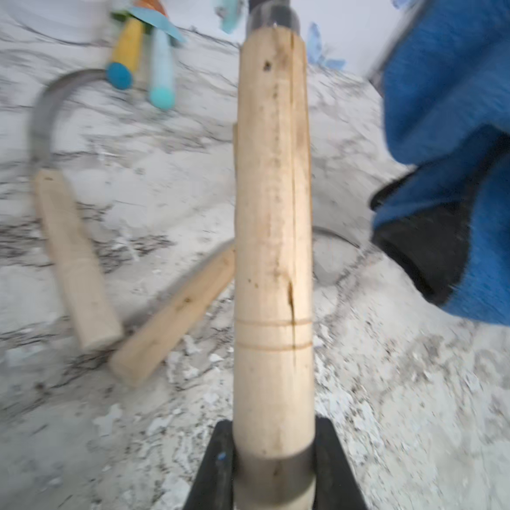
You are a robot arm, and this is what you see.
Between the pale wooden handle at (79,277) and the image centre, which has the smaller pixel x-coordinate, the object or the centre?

The object

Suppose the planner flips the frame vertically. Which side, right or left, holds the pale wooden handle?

Left

